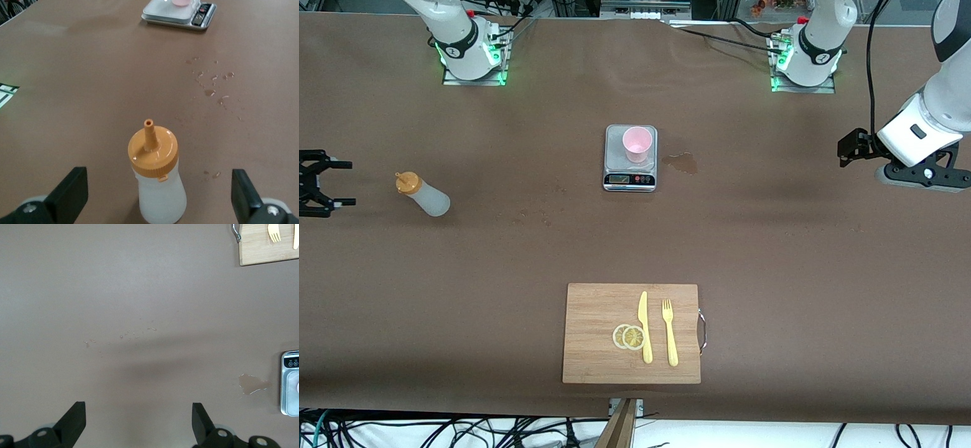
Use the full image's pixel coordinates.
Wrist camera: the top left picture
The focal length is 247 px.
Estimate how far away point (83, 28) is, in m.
0.727
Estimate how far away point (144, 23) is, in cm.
73.8
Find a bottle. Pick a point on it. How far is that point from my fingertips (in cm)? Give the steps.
Where the fingertips would meet: pixel (161, 173), depth ≈ 16.4 cm
Bottle: pixel (157, 186), depth ≈ 27.1 cm
Forward = object depth - fingertip depth = 27.1 - 16.4 = 10.7 cm
Right of the fingertips ≈ -1.2 cm
Down from the fingertips ≈ 5.3 cm
Total distance = √(forward² + right² + down²) = √(10.7² + (-1.2)² + 5.3²) = 12.0 cm
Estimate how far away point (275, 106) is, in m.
0.498
